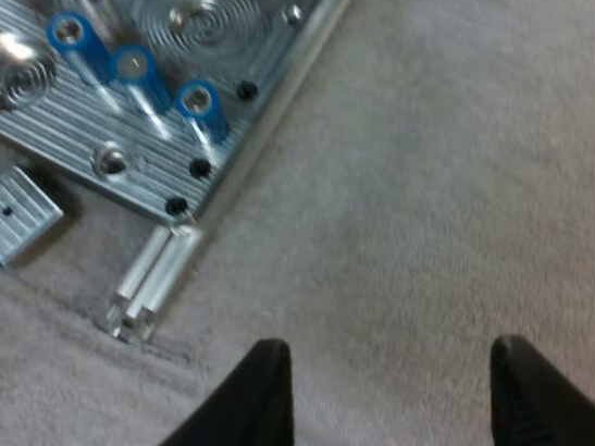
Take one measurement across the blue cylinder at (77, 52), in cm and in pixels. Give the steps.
True size: about 1.7 cm
Edge pixels: (67, 61), (96, 36)
Apparent size = sqrt((96 - 67)^2 + (61 - 36)^2) = 38 px
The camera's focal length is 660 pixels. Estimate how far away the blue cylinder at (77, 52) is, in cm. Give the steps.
Depth = focal length * true size / apparent size = 660 * 1.7 / 38 = 29.5 cm
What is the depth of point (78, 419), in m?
0.354
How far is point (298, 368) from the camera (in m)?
0.371
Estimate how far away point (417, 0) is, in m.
0.415
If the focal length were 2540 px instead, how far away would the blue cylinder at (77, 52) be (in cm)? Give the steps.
Depth = focal length * true size / apparent size = 2540 * 1.7 / 38 = 113.6 cm
